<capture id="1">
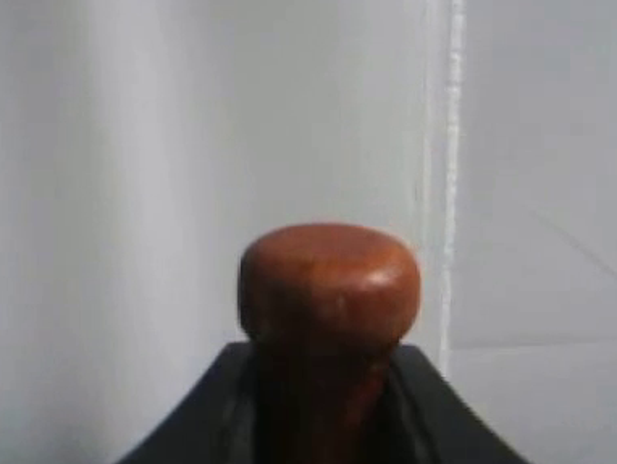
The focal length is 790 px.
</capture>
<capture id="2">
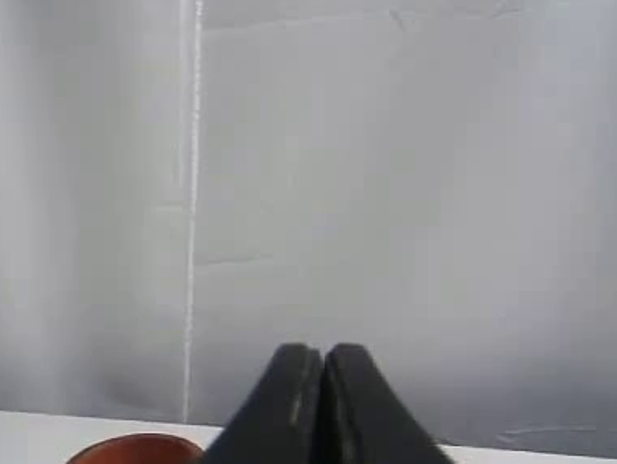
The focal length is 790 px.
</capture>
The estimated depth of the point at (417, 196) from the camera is 0.82 m.
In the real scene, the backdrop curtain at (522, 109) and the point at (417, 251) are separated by 0.18 m, point to point.
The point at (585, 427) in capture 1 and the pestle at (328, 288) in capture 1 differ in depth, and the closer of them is the pestle at (328, 288) in capture 1.
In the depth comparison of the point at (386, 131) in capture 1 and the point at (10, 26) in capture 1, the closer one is the point at (386, 131) in capture 1.
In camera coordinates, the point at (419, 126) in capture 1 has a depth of 0.49 m.
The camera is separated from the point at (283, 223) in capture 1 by 0.54 m.
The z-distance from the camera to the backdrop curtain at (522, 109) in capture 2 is 0.78 m.
